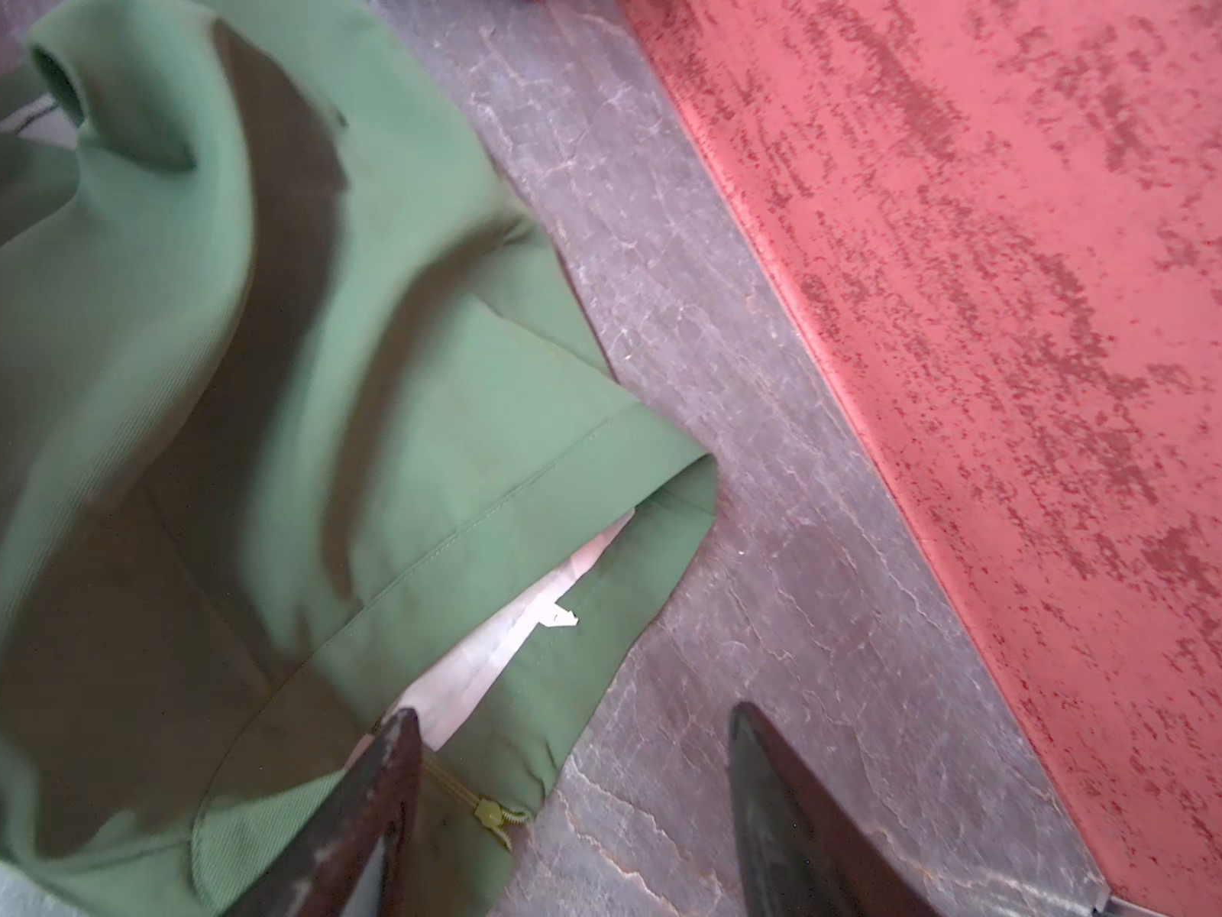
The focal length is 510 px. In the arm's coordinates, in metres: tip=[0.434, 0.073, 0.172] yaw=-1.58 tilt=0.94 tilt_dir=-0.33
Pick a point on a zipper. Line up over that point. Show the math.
Zipper: pixel (493, 818)
Where the gripper would land: (429, 711)
Error right in the image ≈ 0.029 m
Error up in the image ≈ -0.038 m
Image right, in the arm's axes = (cos(yaw), sin(yaw)) = (cos(-1.58), sin(-1.58)) = (-0.009, -1.000)
Image up, in the arm's axes = (-sin(yaw), cos(yaw)) = (1.000, -0.009)
Move = error right * image right + error up * image up = 0.029 * (-0.009, -1.000) + (-0.038) * (1.000, -0.009) = (-0.038, -0.029) m
New position = tip + move = (0.434, 0.073) + (-0.038, -0.029) = (0.396, 0.044) m
Distance to move = sqrt((-0.038)^2 + (-0.029)^2) = 0.048 m
Already lined up (within 0.02 m)? 0.048 >= 0.02, so no
